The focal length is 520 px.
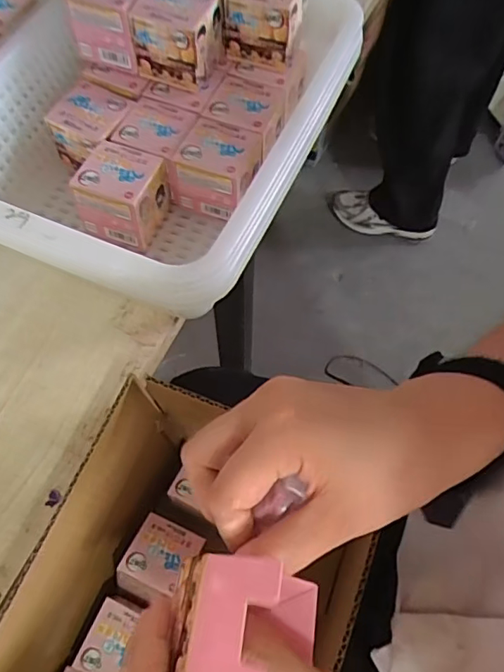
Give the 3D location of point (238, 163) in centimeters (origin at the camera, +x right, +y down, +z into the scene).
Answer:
(-1.1, -14.5, 43.9)

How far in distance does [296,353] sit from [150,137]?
895 millimetres

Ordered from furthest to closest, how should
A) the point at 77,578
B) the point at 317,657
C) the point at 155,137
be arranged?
the point at 155,137, the point at 77,578, the point at 317,657

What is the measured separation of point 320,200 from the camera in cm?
153.9

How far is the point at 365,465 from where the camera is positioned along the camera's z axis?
246 millimetres

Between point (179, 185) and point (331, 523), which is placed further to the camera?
point (179, 185)

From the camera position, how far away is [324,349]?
1302 millimetres

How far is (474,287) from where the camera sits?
135.2 cm

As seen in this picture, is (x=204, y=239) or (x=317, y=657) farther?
(x=204, y=239)

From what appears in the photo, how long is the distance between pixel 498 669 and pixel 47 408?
369mm

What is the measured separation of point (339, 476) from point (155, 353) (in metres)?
0.259

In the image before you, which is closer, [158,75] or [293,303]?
[158,75]

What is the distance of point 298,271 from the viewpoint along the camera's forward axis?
1331mm

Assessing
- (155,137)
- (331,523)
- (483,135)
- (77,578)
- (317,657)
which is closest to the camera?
(331,523)

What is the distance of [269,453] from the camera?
237 millimetres

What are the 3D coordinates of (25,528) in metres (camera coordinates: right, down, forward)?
(-0.171, 0.146, 0.395)

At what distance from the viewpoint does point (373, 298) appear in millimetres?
1336

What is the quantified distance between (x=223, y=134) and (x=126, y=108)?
0.095 metres

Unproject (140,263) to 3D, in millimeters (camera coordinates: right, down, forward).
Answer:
(-75, -49, 349)

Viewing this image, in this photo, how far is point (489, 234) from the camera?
4.669 ft

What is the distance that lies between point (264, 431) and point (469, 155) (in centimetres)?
151.1

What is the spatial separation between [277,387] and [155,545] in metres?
0.273

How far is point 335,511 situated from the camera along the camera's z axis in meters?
0.244
